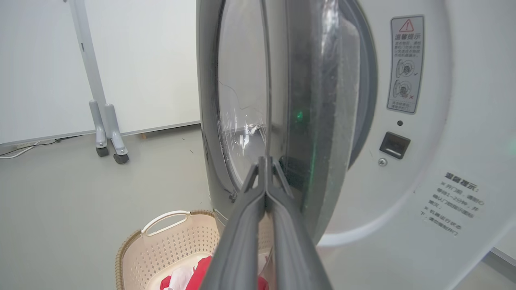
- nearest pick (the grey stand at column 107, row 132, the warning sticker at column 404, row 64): warning sticker
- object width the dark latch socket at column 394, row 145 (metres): 0.018
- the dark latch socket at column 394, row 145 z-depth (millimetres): 151
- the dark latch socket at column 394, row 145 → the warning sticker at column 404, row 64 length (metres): 0.058
